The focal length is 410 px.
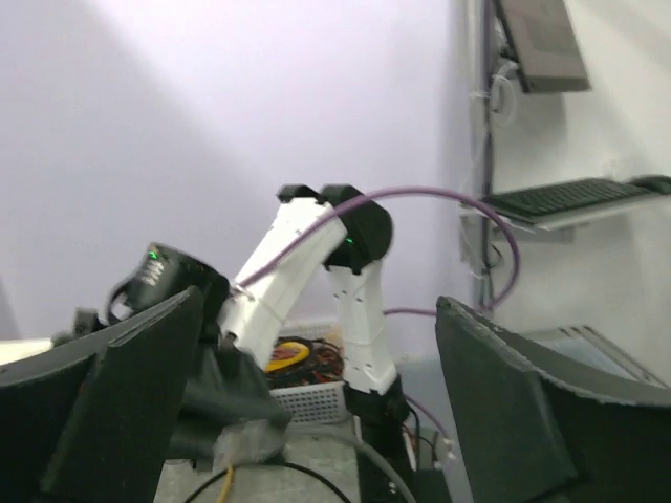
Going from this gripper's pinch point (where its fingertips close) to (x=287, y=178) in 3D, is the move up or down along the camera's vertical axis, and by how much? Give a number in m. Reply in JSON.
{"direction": "up", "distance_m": 0.172}

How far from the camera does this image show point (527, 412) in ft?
0.259

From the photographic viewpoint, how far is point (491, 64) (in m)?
0.734

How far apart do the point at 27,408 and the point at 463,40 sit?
895 mm

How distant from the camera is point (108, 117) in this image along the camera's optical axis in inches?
31.07

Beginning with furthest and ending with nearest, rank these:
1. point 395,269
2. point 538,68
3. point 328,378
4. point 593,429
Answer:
1. point 395,269
2. point 328,378
3. point 538,68
4. point 593,429

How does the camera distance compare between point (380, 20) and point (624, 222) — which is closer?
point (380, 20)

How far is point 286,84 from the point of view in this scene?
2.600ft

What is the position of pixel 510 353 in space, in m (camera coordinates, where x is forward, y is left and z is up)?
(0.091, -0.039, -0.022)

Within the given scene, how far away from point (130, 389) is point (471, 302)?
886 mm

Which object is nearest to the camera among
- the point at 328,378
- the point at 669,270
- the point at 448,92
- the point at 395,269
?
the point at 328,378

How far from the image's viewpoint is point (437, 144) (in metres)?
0.838

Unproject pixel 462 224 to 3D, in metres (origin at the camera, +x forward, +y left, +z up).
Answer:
(0.858, -0.270, 0.062)

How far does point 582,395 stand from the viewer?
2.49 inches

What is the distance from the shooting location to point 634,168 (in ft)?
2.968

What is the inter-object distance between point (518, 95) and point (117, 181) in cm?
76.9

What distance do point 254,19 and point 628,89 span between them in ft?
2.570

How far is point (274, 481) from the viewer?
0.621 m

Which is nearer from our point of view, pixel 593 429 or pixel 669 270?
pixel 593 429

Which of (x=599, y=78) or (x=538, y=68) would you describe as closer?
(x=538, y=68)

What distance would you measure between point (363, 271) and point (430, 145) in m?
0.457

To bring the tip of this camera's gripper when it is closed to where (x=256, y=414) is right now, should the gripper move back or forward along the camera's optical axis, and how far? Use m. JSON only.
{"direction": "forward", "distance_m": 0.028}

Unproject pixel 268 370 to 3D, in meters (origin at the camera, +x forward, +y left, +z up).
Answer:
(0.744, 0.118, -0.211)

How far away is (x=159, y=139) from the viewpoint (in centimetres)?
80.5

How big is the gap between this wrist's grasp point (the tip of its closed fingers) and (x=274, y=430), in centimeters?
6.8

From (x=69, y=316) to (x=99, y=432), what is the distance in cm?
96.9

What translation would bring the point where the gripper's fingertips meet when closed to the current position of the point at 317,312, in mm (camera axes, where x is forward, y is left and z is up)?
(768, 32, -113)
